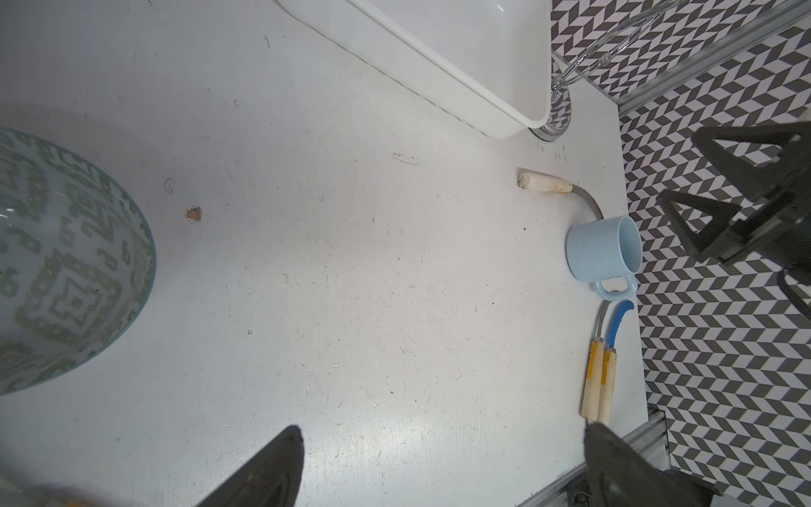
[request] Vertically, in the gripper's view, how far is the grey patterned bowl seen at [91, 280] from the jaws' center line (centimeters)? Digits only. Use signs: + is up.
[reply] +0.4
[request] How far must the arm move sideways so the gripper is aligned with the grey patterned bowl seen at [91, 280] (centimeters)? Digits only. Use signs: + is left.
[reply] +20.8
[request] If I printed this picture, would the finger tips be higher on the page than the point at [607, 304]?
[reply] no
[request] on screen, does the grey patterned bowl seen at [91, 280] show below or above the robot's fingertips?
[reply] above
